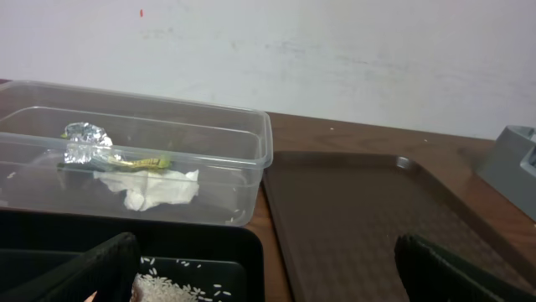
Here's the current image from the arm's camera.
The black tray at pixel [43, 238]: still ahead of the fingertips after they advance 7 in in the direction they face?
no
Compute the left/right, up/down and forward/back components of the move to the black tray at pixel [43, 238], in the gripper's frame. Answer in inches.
left by 8.2; down by 4.3; forward by 4.6
